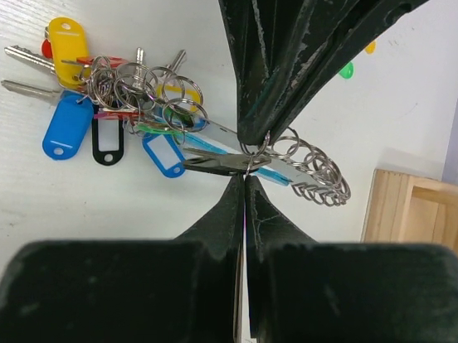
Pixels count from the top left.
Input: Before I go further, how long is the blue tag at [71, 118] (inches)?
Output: 2 inches
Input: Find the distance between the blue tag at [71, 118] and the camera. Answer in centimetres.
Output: 21 centimetres
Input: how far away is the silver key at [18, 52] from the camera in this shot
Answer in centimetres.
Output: 20 centimetres
